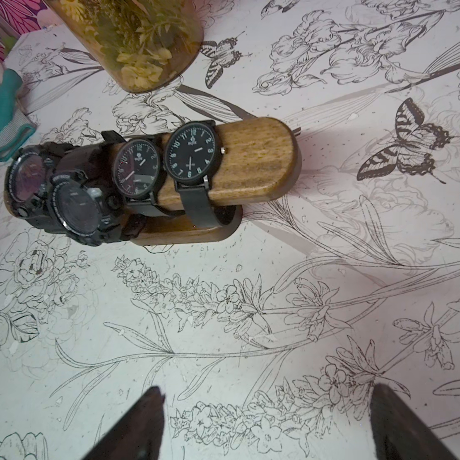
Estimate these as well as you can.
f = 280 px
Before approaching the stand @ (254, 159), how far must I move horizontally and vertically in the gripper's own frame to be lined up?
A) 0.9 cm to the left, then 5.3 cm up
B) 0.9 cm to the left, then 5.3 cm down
A
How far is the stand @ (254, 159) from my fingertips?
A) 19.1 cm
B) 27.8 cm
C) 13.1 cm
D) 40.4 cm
C
